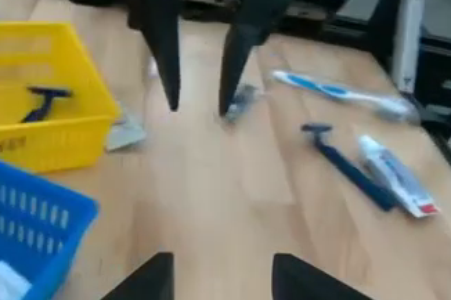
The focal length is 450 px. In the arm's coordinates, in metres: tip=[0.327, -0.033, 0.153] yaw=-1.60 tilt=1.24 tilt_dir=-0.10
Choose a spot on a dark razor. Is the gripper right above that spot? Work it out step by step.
Dark razor: at (46, 100)
Going straight down, the gripper lands: below the picture
Error right in the picture ≈ -0.112 m
Error up in the picture ≈ 0.287 m
Picture right, in the arm's axes = (cos(yaw), sin(yaw)) = (cos(-1.60), sin(-1.60)) = (-0.029, -1.000)
Picture up, in the arm's axes = (-sin(yaw), cos(yaw)) = (1.000, -0.029)
Move = error right · picture right + error up · picture up = -0.112 · (-0.029, -1.000) + 0.287 · (1.000, -0.029) = (0.290, 0.104) m
Target = tip + move = (0.327, -0.033) + (0.290, 0.104) = (0.617, 0.071) m
Distance to move = √(0.290² + 0.104²) = 0.308 m
Lined up (within 0.02 m)? 0.308 ≥ 0.02, so no
